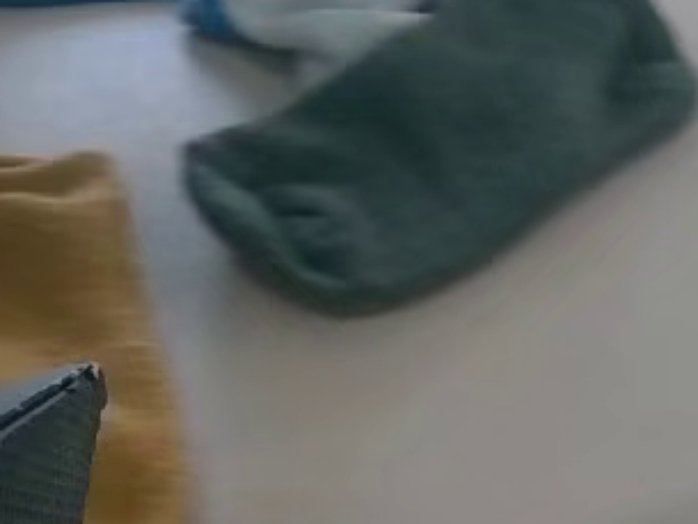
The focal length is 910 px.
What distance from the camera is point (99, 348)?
19.4cm

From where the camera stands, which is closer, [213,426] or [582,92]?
[213,426]

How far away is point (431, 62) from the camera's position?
26.1 centimetres

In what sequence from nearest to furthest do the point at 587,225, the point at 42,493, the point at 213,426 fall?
the point at 42,493 → the point at 213,426 → the point at 587,225

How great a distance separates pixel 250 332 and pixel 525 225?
0.08 meters

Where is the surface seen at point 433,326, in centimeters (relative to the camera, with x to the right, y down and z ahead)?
(2.0, 1.5, 21.5)

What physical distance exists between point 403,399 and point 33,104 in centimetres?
16.4

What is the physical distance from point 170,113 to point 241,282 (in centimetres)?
8.4

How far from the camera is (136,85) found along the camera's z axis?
29.6 centimetres

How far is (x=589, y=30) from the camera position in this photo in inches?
10.62

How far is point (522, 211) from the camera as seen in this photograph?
0.788 ft

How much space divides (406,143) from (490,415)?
0.281ft

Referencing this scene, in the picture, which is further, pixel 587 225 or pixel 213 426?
pixel 587 225

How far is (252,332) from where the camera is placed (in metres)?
0.21

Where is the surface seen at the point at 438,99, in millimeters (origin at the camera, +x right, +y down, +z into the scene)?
(25, -45, 254)

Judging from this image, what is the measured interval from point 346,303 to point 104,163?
0.07 m

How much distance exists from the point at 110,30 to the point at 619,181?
0.18 meters

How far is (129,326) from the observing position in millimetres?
199

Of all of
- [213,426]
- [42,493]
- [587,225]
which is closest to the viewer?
[42,493]

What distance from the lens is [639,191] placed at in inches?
10.39

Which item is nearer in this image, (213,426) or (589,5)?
(213,426)

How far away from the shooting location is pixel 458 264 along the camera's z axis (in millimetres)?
225

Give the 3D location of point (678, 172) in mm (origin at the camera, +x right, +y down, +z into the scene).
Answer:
(98, -26, 272)
